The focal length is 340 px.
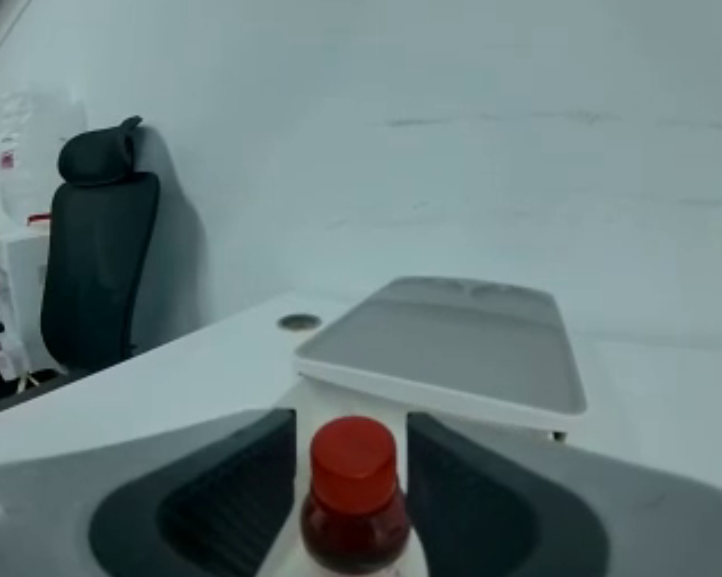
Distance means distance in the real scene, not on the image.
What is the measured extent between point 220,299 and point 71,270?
0.465 m

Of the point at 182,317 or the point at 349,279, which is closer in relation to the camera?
the point at 349,279

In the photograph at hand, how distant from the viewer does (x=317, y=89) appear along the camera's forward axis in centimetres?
53.2

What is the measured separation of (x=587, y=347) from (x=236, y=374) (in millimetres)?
463

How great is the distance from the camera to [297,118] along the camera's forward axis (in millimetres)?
563

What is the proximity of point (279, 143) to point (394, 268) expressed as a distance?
31.8 cm

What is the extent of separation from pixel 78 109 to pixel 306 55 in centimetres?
94.5

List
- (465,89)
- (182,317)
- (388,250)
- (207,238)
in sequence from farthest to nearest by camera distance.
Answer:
(182,317)
(207,238)
(388,250)
(465,89)

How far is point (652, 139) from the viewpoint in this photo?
13.99 inches

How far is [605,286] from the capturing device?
0.439m

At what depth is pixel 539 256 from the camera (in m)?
0.468

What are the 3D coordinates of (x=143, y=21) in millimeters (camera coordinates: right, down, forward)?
(-603, -712, 665)

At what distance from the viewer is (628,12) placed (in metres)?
0.311

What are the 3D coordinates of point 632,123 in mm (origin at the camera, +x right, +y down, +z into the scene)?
(376, -213, 361)

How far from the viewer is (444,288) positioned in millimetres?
403

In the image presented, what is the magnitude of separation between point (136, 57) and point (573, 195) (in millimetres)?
1084

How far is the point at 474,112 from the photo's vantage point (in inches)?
17.60

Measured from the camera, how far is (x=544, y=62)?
0.385 meters

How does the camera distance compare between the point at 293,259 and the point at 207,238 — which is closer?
the point at 293,259

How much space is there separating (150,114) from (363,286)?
71.2cm

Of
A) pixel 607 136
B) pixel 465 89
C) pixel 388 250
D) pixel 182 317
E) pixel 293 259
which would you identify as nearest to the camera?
pixel 607 136

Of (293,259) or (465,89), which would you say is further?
(293,259)

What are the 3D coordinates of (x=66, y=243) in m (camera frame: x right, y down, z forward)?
(-0.825, -0.101, 0.776)
